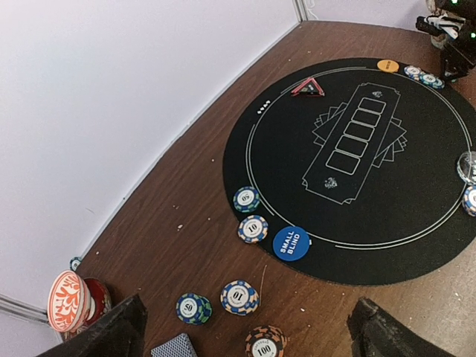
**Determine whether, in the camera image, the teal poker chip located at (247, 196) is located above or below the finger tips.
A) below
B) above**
B)

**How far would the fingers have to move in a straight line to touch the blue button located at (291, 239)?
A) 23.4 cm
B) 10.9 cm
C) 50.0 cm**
A)

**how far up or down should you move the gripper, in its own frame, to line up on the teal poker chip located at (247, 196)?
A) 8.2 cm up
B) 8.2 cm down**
B)

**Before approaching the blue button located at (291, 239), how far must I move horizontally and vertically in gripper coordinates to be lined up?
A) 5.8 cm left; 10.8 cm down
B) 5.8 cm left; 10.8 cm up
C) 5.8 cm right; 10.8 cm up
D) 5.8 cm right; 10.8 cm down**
D)

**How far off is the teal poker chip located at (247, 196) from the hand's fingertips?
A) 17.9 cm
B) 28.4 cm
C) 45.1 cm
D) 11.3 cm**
B)

